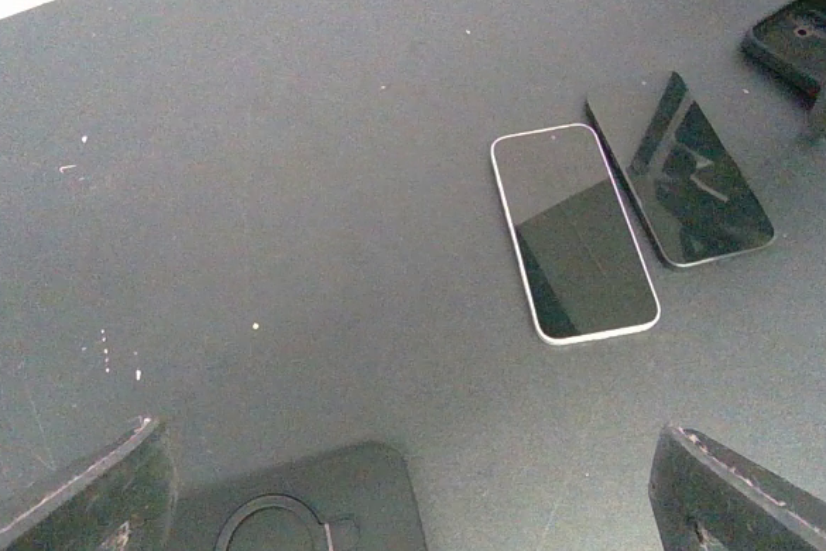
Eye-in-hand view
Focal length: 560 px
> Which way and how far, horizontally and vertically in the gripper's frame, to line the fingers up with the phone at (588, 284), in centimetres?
10.0 cm to the right; 7.8 cm down.
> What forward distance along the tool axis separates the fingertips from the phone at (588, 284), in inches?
8.6 in.
